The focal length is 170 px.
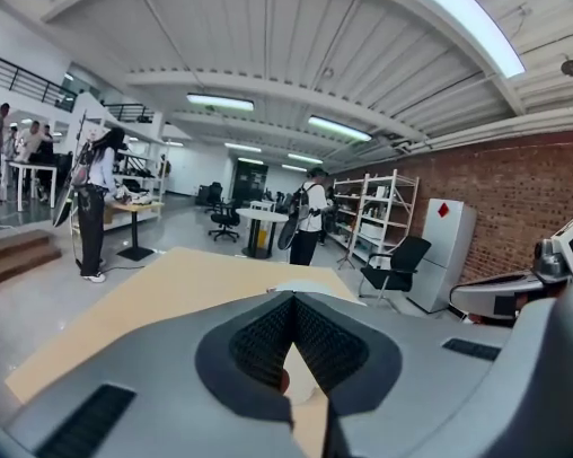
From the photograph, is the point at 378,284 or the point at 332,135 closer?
the point at 378,284

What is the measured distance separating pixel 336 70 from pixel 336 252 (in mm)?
3648

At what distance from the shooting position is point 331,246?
446.5cm

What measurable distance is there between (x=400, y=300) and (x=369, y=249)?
1841 mm

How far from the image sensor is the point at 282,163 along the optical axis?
206.52 inches

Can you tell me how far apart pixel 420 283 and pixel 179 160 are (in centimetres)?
701.3

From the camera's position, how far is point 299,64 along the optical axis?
1.616 metres

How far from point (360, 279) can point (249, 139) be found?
15.771ft

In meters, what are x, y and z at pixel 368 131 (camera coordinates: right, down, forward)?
(1.771, -2.077, 3.087)

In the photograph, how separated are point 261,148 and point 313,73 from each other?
132.68 inches

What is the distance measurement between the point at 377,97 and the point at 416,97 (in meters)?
0.592

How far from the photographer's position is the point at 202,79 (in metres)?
1.913

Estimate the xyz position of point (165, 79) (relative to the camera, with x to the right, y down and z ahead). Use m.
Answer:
(-2.019, -2.361, 1.810)

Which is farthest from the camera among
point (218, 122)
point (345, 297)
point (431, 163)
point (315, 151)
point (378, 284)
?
point (315, 151)

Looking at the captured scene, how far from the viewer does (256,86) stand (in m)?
2.042

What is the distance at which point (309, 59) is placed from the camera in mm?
1478

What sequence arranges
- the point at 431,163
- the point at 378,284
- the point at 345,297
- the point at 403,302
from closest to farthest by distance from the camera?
the point at 345,297, the point at 378,284, the point at 403,302, the point at 431,163

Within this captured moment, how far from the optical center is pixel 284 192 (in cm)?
566.2

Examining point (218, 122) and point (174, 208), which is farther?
point (174, 208)

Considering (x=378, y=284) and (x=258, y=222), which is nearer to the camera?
(x=378, y=284)

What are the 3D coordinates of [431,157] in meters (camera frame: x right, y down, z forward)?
(2.768, -1.298, 2.458)

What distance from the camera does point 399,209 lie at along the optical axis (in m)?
3.207

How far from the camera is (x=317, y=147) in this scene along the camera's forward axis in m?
4.865
